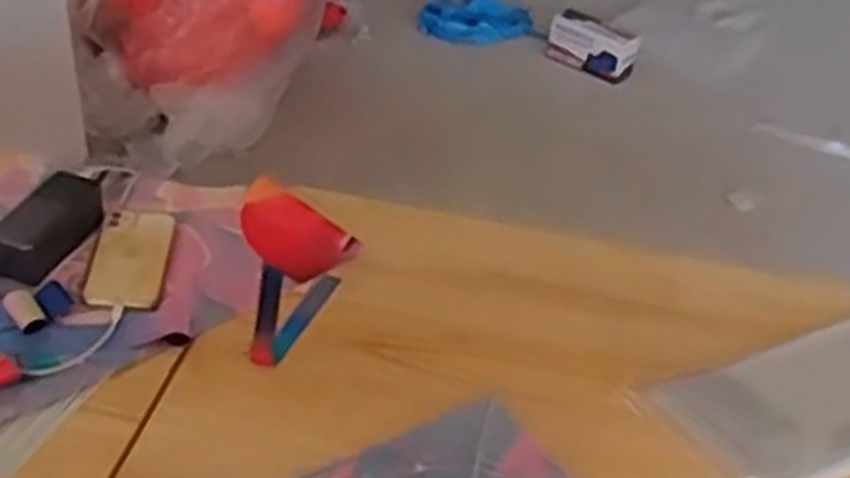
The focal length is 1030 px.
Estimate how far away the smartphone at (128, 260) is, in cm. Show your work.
Edge pixels: (140, 211), (117, 310)
True size parallel to the image plane ~ 10.5 cm
Size in the image = sqrt((140 - 117)**2 + (310 - 211)**2) = 102 px
Distance from the camera = focal length * true size / size in the image = 1030 * 10.5 / 102 = 106.0 cm
